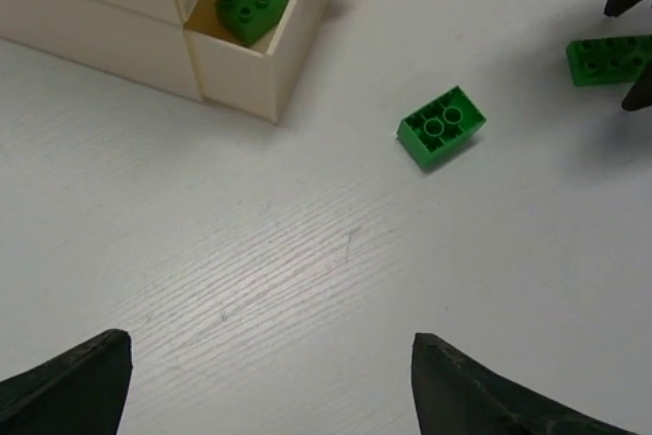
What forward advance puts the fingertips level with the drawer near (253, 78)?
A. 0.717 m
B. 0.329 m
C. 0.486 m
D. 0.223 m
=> D
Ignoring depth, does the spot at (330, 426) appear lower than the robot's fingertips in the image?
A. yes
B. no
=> A
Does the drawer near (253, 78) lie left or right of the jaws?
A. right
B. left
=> B
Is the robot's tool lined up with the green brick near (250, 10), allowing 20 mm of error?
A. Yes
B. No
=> B
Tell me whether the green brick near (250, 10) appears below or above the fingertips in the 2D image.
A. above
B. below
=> A
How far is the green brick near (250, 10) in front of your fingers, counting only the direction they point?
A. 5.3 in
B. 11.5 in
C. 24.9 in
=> B
